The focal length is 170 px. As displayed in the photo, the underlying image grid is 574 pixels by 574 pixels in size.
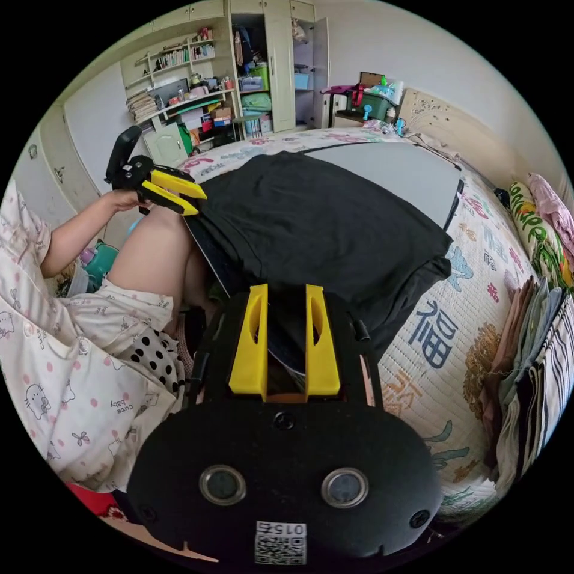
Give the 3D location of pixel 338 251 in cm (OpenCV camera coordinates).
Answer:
(9.3, -6.4, 29.2)

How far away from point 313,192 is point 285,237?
17.7cm

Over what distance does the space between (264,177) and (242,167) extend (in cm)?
13.4

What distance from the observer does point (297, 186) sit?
40.1 cm

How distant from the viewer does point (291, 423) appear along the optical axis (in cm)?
4.4

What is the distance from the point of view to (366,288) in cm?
25.9

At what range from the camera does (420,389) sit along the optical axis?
185 millimetres

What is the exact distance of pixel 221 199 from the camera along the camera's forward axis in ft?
1.28

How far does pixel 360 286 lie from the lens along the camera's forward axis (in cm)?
26.1

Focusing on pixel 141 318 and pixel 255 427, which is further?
pixel 141 318

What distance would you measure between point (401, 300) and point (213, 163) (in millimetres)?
835

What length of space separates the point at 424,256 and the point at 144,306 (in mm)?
630

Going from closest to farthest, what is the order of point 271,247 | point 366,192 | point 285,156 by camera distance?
1. point 271,247
2. point 366,192
3. point 285,156

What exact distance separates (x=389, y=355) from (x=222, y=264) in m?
0.32

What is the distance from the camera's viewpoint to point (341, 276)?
269 mm

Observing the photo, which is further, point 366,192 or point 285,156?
point 285,156

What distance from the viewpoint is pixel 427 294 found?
253 mm

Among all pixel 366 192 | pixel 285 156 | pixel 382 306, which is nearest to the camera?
pixel 382 306

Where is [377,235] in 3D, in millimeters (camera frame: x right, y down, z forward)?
(183, -106, 309)

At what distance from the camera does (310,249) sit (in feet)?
0.97

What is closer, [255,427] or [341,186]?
[255,427]

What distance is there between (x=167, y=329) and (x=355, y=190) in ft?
2.01

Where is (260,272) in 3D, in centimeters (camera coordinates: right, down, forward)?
(-4.2, -2.3, 26.9)
